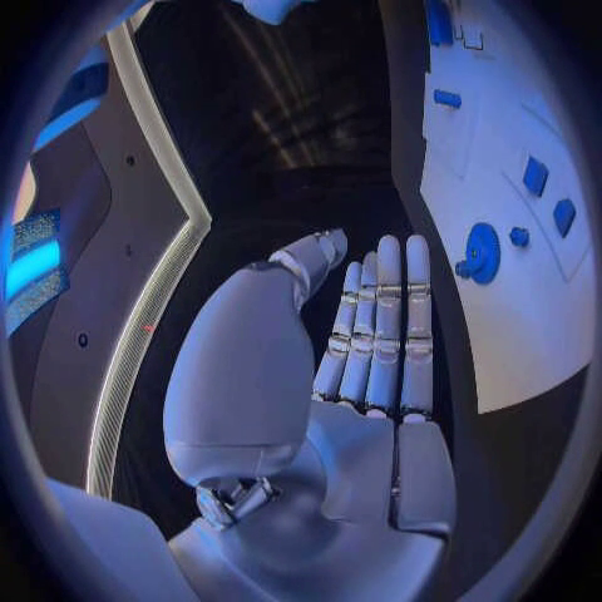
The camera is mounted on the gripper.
farther from viewpoint pixel <442, 192> vs pixel <179, 272> - pixel <179, 272>
pixel <173, 144> minus pixel <440, 193> depth - 3.2 ft
lens-to-pixel <192, 242> distance - 4.7 ft
distance camera to pixel <184, 257> - 4.4 ft
pixel <440, 193> to pixel <173, 144> straight line - 7.3 ft
pixel <187, 156> distance from viewpoint - 4.5 ft
